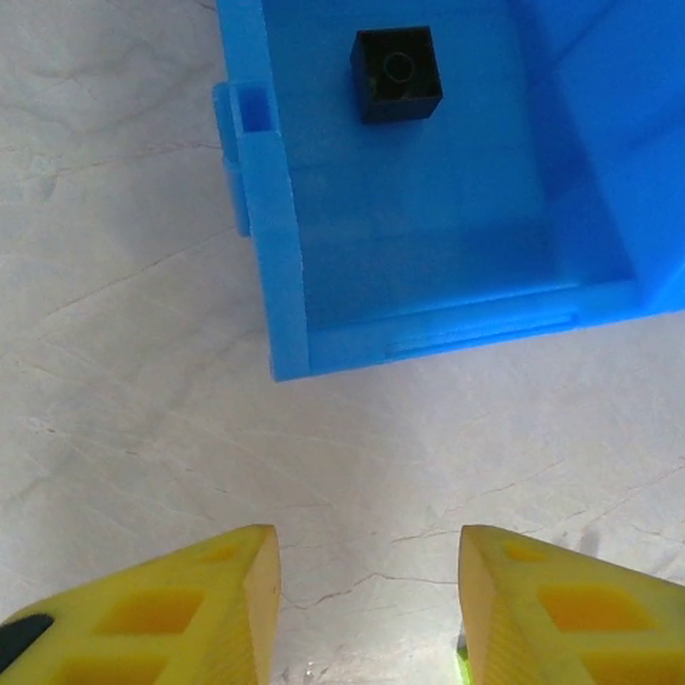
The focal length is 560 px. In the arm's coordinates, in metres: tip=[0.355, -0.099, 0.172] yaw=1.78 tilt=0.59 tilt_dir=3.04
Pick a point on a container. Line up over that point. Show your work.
Container: pixel (287, 286)
Where the gripper would land: (296, 462)
Error right in the image ≈ -0.010 m
Error up in the image ≈ 0.056 m
Image right, in the arm's axes = (cos(yaw), sin(yaw)) = (cos(1.78), sin(1.78)) = (-0.208, 0.978)
Image up, in the arm's axes = (-sin(yaw), cos(yaw)) = (-0.978, -0.208)
Move = error right * image right + error up * image up = -0.010 * (-0.208, 0.978) + 0.056 * (-0.978, -0.208) = (-0.053, -0.021) m
Goal = tip + move = (0.355, -0.099) + (-0.053, -0.021) = (0.302, -0.120) m
Distance to move = sqrt((-0.053)^2 + (-0.021)^2) = 0.057 m
Lined up before the move (within 0.02 m)? 0.057 >= 0.02, so no
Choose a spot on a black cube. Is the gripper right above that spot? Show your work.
Black cube: pixel (397, 74)
Where the gripper would land: (296, 462)
Error right in the image ≈ 0.040 m
Error up in the image ≈ 0.162 m
Image right, in the arm's axes = (cos(yaw), sin(yaw)) = (cos(1.78), sin(1.78)) = (-0.208, 0.978)
Image up, in the arm's axes = (-sin(yaw), cos(yaw)) = (-0.978, -0.208)
Move = error right * image right + error up * image up = 0.040 * (-0.208, 0.978) + 0.162 * (-0.978, -0.208) = (-0.167, 0.005) m
Goal = tip + move = (0.355, -0.099) + (-0.167, 0.005) = (0.188, -0.094) m
Distance to move = sqrt((-0.167)^2 + 0.005^2) = 0.167 m
Lined up (within 0.02 m)? 0.167 >= 0.02, so no
